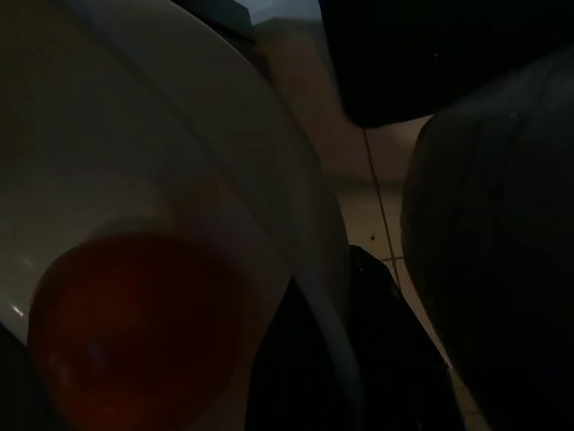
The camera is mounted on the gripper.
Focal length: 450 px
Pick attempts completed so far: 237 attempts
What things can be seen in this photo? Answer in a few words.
A round reddish-orange fruit, a pale plate or bowl, dark gripper parts, and a tiled floor.

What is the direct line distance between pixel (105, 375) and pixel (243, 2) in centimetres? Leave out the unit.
63.5

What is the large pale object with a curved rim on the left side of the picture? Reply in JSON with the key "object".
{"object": "plate or shallow bowl"}

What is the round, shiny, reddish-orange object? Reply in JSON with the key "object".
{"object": "a fruit, possibly a tomato"}

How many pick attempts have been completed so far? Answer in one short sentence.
So far, 237 pick attempts have been completed.

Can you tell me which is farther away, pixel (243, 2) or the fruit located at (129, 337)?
pixel (243, 2)

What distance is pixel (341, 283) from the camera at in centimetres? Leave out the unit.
7.2

